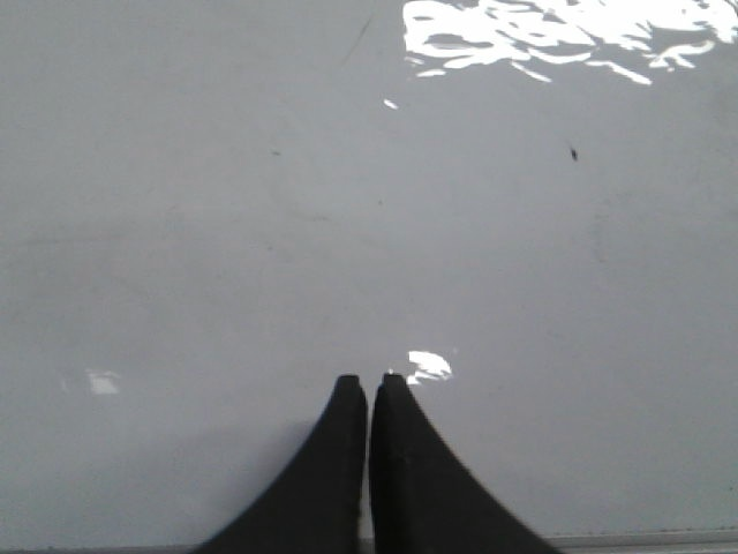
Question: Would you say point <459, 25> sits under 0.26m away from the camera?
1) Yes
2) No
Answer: 1

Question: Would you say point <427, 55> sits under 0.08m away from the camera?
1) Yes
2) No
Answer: 2

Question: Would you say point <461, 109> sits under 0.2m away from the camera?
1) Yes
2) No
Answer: 1

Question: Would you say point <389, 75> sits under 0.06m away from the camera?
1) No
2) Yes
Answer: 1

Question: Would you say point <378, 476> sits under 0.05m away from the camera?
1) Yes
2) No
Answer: 2

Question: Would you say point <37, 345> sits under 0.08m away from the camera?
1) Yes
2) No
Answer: 2

